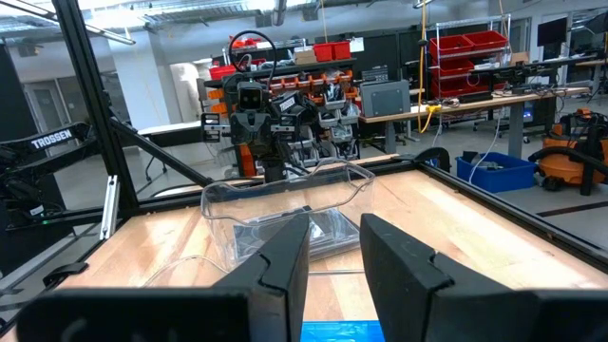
The estimated depth of the point at (23, 268) from the camera is two hundred twenty-five centimetres.
Between the point at (312, 79) and the point at (502, 143), the distance is two hundred nine centimetres.
Straight-line distance, the point at (481, 83) to the point at (23, 268): four hundred fifty-nine centimetres.
